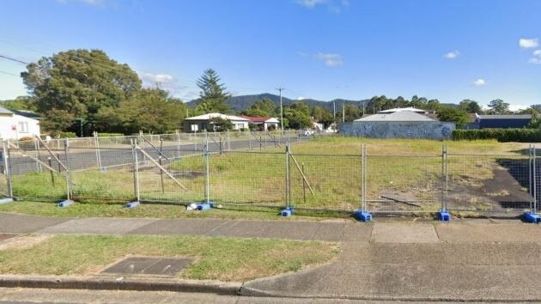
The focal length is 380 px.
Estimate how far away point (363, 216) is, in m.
8.37
